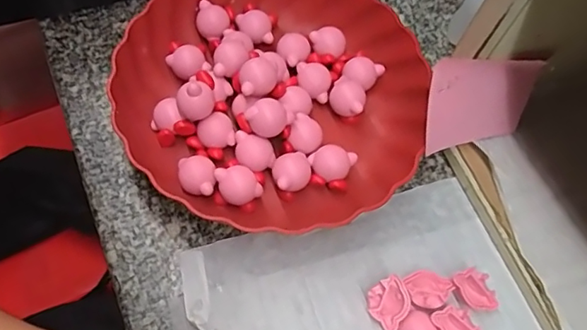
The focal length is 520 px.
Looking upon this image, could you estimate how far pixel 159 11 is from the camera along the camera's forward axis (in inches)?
16.82

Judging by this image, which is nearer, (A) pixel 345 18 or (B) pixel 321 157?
(B) pixel 321 157

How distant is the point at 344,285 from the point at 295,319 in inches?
1.72

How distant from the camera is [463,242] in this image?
1.327ft

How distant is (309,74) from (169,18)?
0.130 meters

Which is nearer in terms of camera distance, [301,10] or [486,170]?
[486,170]

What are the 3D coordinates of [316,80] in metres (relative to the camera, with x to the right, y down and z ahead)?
(0.018, -0.069, 0.431)

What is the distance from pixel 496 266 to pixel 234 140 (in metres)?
0.219

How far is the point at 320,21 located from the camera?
1.557 feet

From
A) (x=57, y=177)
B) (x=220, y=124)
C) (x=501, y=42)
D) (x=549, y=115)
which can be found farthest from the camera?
(x=57, y=177)

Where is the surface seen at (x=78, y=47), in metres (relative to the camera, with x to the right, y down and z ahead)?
(-0.195, -0.106, 0.454)

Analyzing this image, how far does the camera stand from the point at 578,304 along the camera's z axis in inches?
14.76

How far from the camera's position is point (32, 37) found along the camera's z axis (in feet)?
4.698

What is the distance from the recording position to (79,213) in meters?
0.592

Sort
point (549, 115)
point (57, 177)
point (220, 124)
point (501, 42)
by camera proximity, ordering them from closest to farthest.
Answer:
point (501, 42) → point (220, 124) → point (549, 115) → point (57, 177)

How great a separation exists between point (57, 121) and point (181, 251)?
1.475ft

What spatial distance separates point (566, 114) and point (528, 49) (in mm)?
108

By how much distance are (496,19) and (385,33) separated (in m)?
0.128

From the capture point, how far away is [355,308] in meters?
0.373

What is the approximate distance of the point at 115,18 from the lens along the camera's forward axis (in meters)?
0.476

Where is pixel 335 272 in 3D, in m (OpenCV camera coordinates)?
(0.031, 0.079, 0.384)

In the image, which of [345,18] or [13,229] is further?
[13,229]

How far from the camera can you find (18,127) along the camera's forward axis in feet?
2.326
